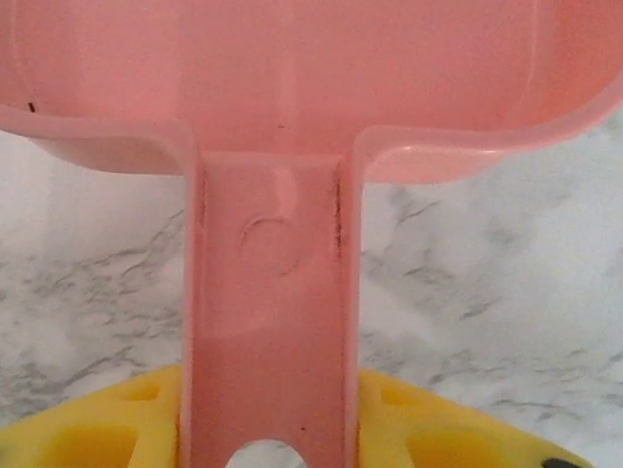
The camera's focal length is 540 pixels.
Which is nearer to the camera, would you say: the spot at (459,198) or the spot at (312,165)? The spot at (312,165).
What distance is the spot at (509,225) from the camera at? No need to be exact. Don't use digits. Two hundred four millimetres.
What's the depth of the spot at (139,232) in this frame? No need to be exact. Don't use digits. One hundred seventy-one millimetres.
